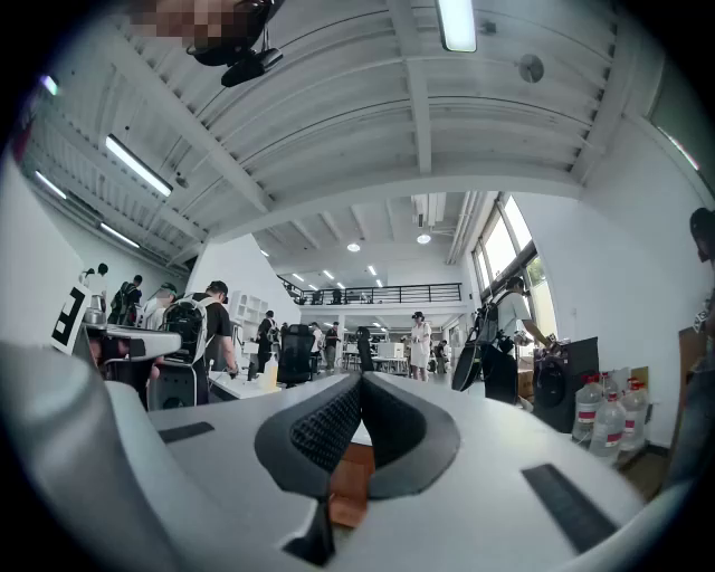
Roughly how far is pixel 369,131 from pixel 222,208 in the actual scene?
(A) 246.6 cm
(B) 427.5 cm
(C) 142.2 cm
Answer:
(A)
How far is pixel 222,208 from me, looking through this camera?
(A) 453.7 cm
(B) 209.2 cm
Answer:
(B)
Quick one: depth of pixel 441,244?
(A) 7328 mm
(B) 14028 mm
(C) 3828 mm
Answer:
(A)
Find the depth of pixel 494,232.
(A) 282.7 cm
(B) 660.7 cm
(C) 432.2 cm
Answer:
(C)
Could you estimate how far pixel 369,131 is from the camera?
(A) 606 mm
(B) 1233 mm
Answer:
(B)
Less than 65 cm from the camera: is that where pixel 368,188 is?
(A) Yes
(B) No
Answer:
(B)
